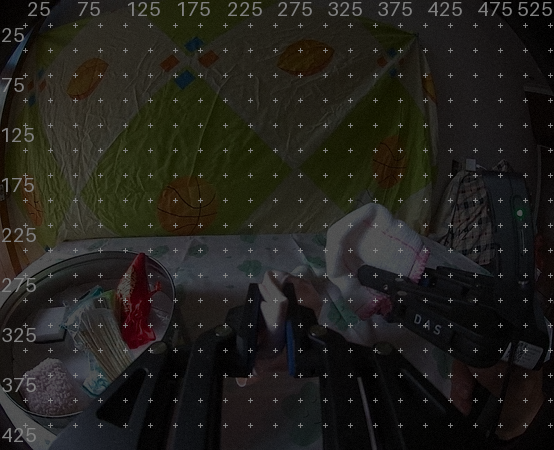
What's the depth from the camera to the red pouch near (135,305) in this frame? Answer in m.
Around 0.185 metres.
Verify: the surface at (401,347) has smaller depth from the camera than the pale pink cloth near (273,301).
No.
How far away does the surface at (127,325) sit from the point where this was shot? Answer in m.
Looks like 0.165 metres.
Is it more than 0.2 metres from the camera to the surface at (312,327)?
No.
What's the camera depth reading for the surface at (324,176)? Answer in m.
It's 0.502 metres away.
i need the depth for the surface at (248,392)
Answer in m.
0.149 metres from the camera.
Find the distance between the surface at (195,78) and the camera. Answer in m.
0.339 metres from the camera.
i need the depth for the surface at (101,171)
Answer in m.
The surface at (101,171) sits about 0.361 metres away.
